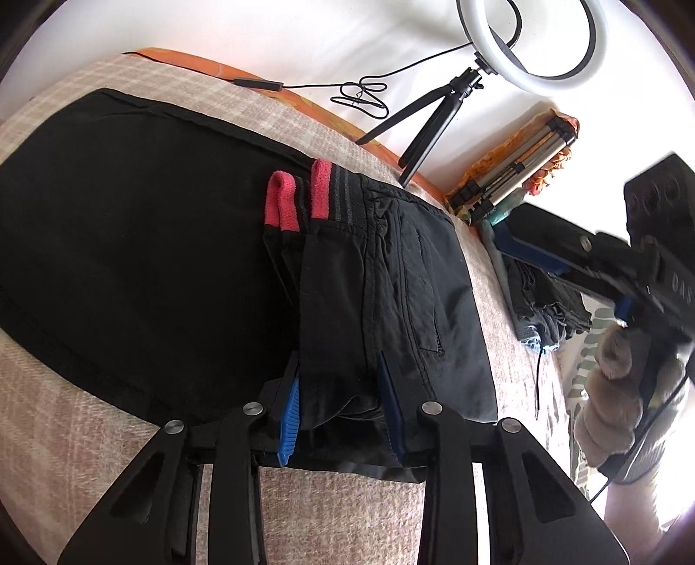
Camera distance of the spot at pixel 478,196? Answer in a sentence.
The depth is 41.3 cm.

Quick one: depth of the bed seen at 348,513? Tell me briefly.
11.1 cm.

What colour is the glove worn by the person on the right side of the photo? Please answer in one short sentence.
The glove is grey.

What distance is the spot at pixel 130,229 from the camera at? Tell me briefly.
Approximately 11.0 cm.

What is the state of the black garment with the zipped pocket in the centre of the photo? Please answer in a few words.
Partly folded

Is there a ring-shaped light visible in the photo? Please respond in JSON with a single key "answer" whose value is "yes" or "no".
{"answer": "yes"}

